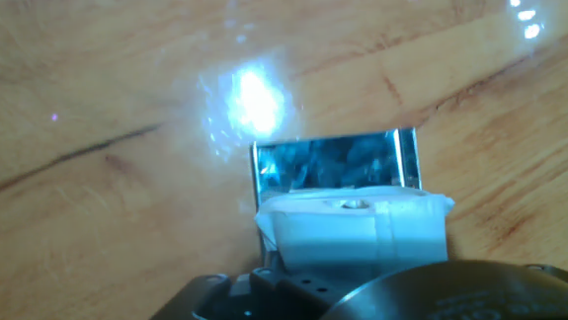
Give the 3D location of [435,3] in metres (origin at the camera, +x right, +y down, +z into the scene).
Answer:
(0.099, -0.103, 0.297)

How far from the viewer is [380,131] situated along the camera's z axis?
0.291 metres

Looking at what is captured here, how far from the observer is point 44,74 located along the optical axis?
277 mm

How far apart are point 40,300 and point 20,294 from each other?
1.2cm

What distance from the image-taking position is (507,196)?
0.295m

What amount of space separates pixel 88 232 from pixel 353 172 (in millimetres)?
169

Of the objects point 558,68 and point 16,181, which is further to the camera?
point 558,68

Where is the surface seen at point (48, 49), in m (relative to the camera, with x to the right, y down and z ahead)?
(-0.147, -0.069, 0.278)

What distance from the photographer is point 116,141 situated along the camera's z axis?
279 millimetres

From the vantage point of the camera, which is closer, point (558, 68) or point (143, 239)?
point (143, 239)

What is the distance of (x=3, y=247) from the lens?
27.0 cm

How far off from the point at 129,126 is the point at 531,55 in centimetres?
26.6

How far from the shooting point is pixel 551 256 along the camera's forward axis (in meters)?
0.296

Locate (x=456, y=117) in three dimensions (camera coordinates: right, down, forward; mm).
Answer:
(113, -28, 295)

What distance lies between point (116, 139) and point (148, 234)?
6.3cm

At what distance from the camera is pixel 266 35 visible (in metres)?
0.289

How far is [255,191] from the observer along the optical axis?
0.930 feet

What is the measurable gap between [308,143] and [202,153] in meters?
0.068

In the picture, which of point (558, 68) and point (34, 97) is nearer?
point (34, 97)

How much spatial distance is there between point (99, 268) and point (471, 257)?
23.6 centimetres

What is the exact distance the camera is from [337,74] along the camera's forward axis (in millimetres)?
291
